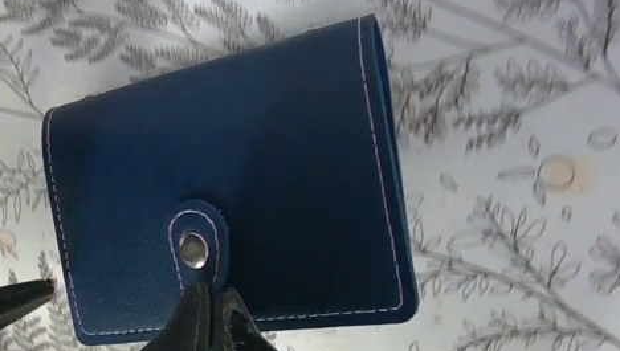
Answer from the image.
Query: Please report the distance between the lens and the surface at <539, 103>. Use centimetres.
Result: ~17 cm
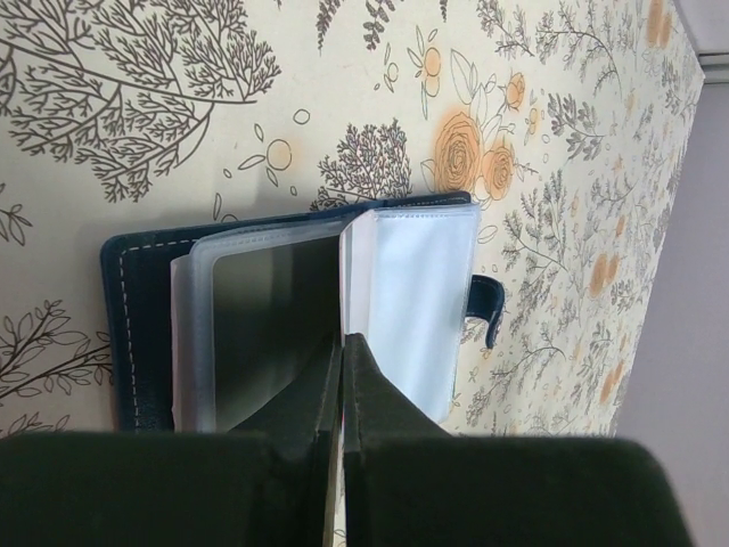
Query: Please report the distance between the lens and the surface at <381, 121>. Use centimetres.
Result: ~17 cm
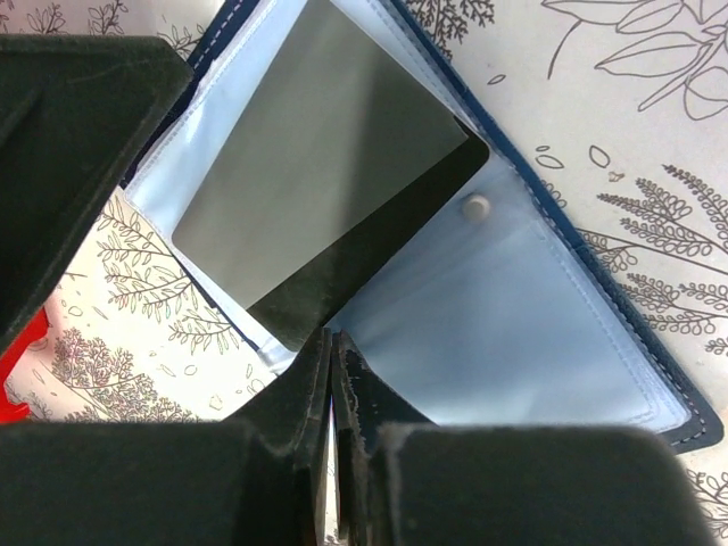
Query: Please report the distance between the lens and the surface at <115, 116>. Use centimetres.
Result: ~11 cm
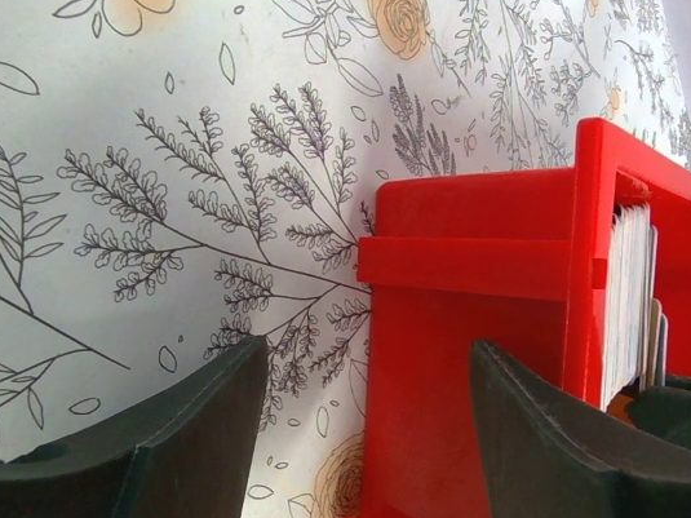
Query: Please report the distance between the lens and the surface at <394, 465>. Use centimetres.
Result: ~17 cm
